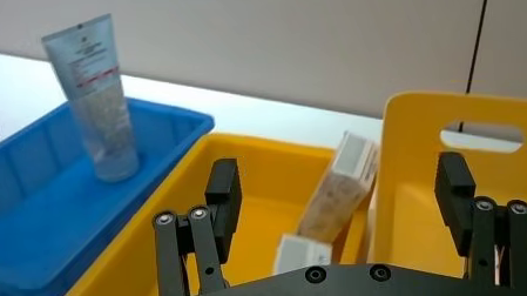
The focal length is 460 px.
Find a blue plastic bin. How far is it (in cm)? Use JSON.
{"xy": [15, 260], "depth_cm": 39.7}
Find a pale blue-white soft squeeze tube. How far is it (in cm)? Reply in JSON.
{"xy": [80, 49], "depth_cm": 40.7}
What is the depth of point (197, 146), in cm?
43.2
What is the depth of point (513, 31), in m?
0.48
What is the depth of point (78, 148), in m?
0.50
